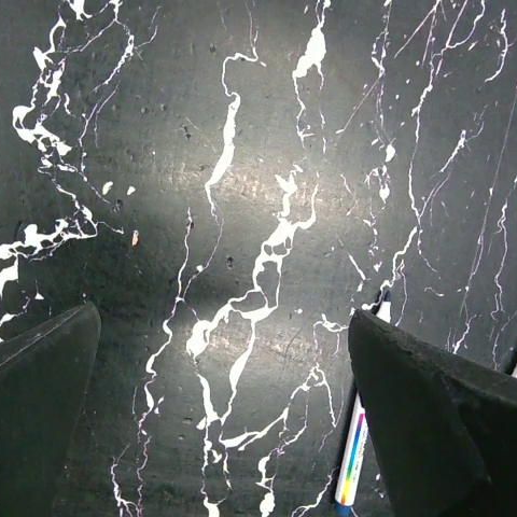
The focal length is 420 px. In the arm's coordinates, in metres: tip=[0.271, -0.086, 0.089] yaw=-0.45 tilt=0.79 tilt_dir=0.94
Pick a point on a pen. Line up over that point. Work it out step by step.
Pen: pixel (347, 485)
Where the gripper would land: (197, 282)
Error right in the picture ≈ 0.086 m
Error up in the picture ≈ -0.119 m
Picture right, in the arm's axes = (cos(yaw), sin(yaw)) = (cos(-0.45), sin(-0.45)) = (0.900, -0.435)
Picture up, in the arm's axes = (-sin(yaw), cos(yaw)) = (0.435, 0.900)
Move = error right · picture right + error up · picture up = 0.086 · (0.900, -0.435) + (-0.119) · (0.435, 0.900) = (0.026, -0.145) m
Goal = tip + move = (0.271, -0.086) + (0.026, -0.145) = (0.297, -0.231) m
Distance to move = √(0.026² + (-0.145)²) = 0.147 m
Lined up already (within 0.02 m)? 0.147 ≥ 0.02, so no
